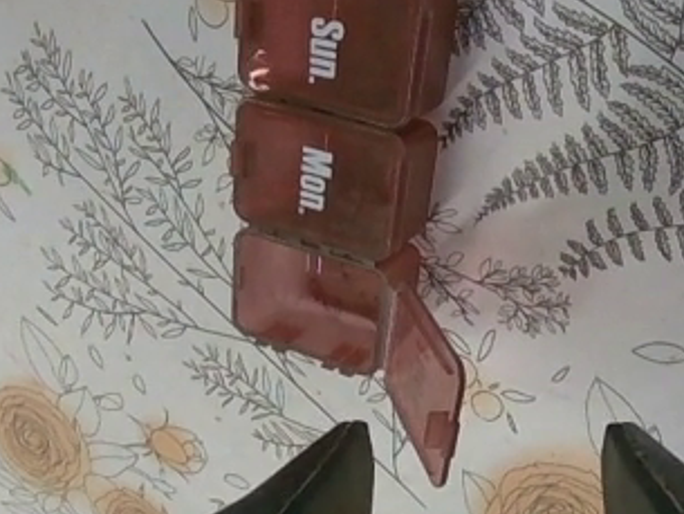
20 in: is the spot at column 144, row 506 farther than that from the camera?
No
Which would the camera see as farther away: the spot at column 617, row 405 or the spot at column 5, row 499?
spot at column 5, row 499
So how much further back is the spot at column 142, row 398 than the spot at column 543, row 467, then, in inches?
2.2
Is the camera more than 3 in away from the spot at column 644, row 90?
Yes
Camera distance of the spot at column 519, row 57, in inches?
7.2
